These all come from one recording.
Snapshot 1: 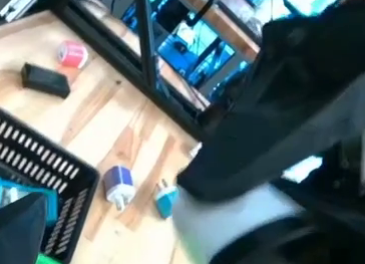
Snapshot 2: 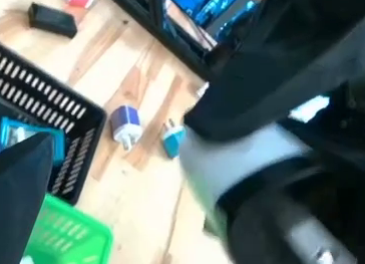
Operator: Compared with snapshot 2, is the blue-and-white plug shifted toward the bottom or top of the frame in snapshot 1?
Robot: Bottom
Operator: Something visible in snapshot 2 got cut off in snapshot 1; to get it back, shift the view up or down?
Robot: Down
